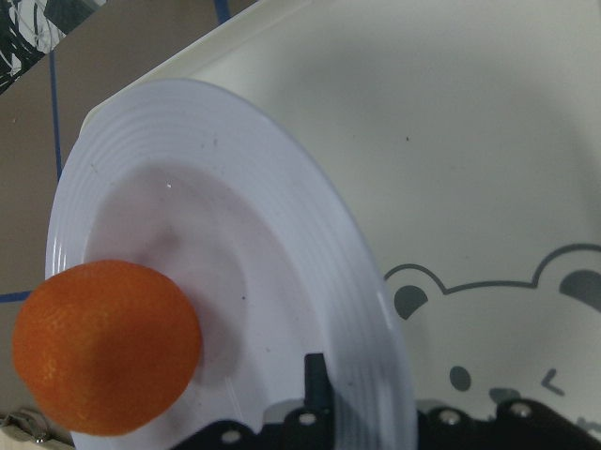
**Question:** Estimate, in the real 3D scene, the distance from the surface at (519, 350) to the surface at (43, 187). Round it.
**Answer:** 45 centimeters.

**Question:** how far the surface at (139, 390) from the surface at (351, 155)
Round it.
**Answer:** 14 centimeters.

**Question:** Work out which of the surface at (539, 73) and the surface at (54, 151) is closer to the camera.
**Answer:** The surface at (539, 73).

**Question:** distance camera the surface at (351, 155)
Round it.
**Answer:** 22 centimeters.

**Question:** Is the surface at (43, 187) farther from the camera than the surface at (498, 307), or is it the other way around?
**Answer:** The surface at (43, 187).

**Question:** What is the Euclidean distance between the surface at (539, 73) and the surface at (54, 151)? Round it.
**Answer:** 42 centimeters.

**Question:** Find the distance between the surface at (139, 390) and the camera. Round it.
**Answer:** 17 centimeters.

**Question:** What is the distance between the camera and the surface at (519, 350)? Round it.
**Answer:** 17 centimeters.

